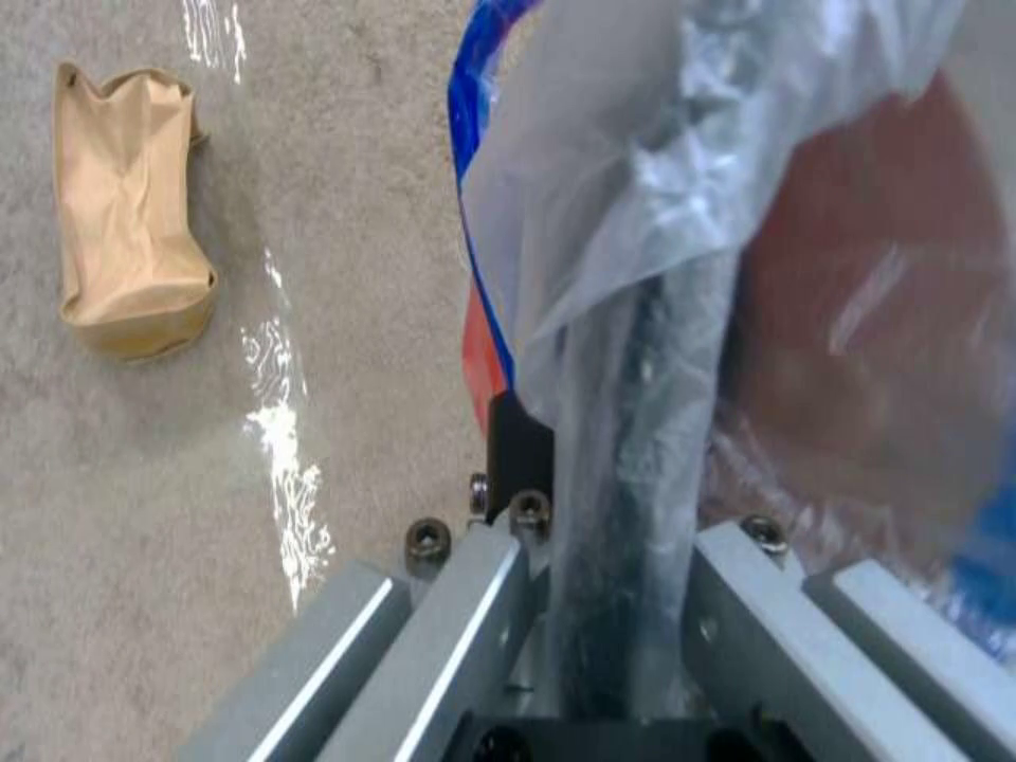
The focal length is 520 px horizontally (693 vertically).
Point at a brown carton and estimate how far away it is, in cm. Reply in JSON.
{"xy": [126, 253], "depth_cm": 34.2}
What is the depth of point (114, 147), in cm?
35.2
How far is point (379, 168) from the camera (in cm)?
43.6
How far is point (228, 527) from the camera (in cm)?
40.8
